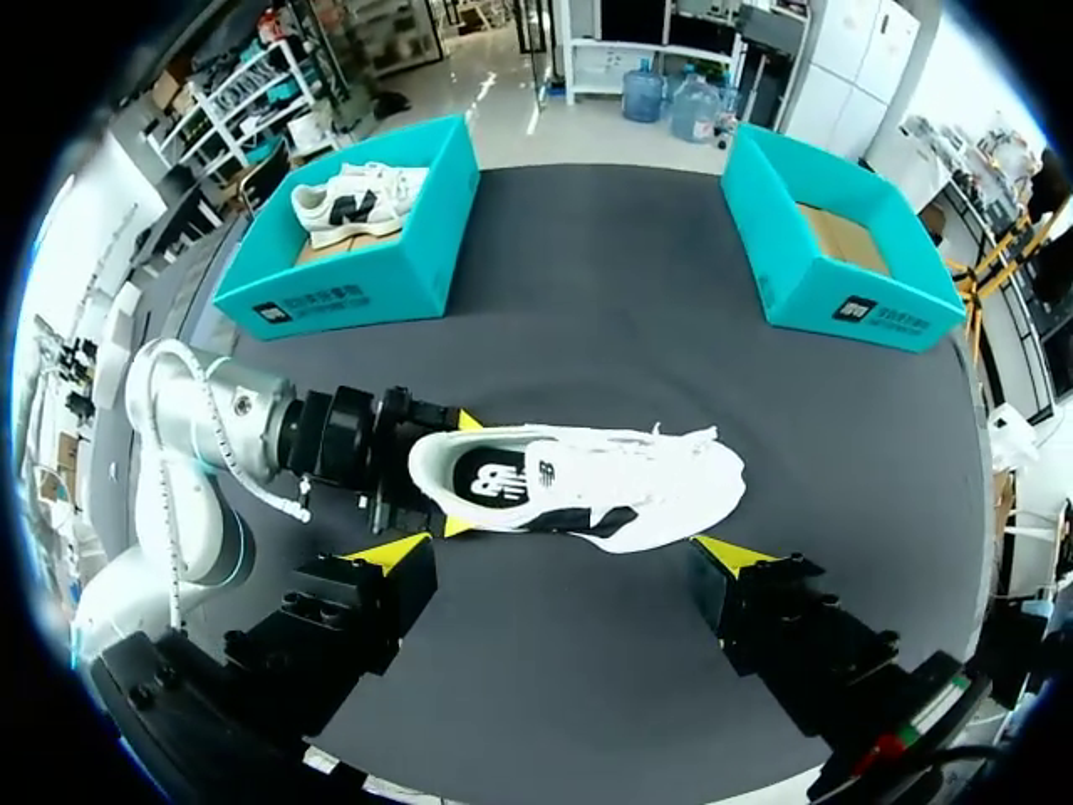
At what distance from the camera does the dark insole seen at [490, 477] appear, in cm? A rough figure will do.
31 cm or so.
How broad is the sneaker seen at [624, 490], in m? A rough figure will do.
Around 0.09 m, I'd say.
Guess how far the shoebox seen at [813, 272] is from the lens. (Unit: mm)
The depth is 280 mm.
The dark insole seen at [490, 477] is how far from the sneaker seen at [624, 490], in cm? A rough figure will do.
It's about 12 cm.
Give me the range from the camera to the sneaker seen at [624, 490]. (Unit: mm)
About 261 mm.
